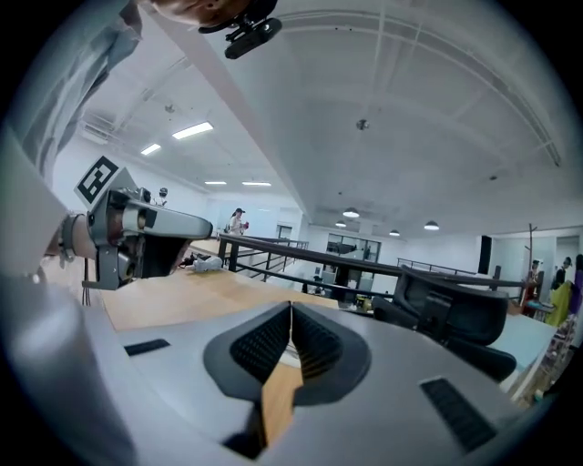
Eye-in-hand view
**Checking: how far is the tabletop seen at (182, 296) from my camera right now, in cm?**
approx. 46.6 centimetres

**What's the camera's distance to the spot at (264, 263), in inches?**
approx. 102.0 inches

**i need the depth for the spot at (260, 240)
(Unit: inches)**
approx. 43.7 inches

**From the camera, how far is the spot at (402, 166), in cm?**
approx. 295.5 centimetres

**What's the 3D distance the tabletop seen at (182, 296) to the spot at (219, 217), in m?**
approx. 6.432 metres

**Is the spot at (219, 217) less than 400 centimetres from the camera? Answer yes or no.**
no

